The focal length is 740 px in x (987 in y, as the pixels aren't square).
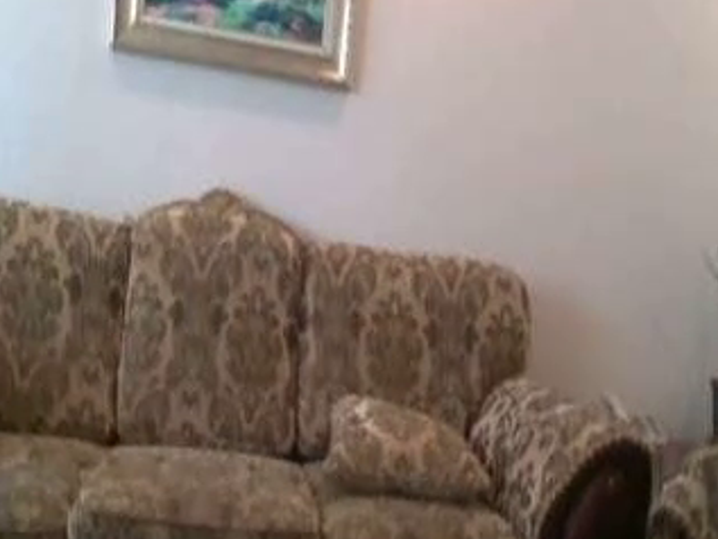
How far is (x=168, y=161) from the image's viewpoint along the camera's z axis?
2.369 m

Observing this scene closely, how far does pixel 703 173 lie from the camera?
2.647 meters

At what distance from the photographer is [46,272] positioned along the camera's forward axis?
2022mm

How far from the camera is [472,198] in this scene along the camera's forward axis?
252.6 cm

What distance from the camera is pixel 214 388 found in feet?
6.688

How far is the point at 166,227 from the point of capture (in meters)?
2.096

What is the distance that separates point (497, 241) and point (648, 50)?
0.747 meters

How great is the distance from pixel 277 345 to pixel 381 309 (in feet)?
1.025

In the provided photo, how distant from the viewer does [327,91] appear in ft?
8.051

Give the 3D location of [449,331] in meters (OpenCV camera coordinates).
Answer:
(0.266, 0.138, 2.175)

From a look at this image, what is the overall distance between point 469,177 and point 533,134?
0.251 m

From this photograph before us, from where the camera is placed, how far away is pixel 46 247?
6.685 ft

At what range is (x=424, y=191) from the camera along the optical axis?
98.49 inches

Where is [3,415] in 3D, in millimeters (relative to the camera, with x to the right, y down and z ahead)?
(-932, 287, 1913)

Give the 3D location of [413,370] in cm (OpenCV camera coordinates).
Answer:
(15.7, 22.0, 213.9)

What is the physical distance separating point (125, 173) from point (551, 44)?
145.1cm

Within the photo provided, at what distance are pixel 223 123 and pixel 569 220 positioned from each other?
3.925 ft

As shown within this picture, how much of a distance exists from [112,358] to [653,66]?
1.950 m
